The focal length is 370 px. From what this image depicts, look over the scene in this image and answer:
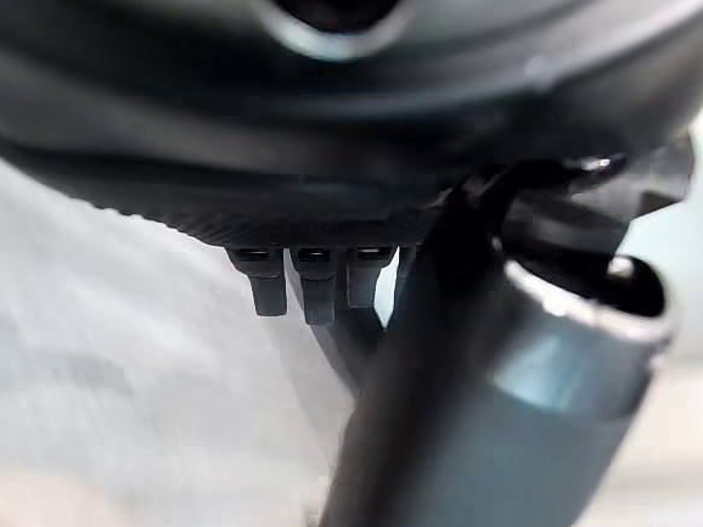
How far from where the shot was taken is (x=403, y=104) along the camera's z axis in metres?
0.047

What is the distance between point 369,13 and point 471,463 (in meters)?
0.065

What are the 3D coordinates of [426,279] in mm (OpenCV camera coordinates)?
(14, 3, 68)

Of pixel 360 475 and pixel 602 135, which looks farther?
pixel 360 475

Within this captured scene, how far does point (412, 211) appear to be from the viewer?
7.4 centimetres

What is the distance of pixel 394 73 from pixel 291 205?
28 mm

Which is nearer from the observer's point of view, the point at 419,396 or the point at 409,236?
the point at 419,396

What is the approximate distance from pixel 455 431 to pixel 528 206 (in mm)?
38

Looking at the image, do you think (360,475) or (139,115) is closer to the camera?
(139,115)

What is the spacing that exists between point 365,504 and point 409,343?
34 mm

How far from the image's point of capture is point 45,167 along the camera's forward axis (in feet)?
0.188

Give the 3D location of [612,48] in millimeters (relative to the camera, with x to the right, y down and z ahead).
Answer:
(29, -24, 42)

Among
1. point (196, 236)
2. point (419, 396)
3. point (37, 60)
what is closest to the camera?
point (37, 60)

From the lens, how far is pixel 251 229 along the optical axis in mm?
83

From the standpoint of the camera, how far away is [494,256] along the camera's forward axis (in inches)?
2.25

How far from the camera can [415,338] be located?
2.69 inches

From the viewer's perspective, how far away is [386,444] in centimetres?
7.0

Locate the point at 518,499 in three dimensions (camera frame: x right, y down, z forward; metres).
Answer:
(0.027, 0.039, 0.057)

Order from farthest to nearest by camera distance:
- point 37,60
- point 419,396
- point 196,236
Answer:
point 196,236 → point 419,396 → point 37,60

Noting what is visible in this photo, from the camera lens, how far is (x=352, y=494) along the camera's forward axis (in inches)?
2.97

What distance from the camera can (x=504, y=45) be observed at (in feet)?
0.139

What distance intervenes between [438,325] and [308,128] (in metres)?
0.038
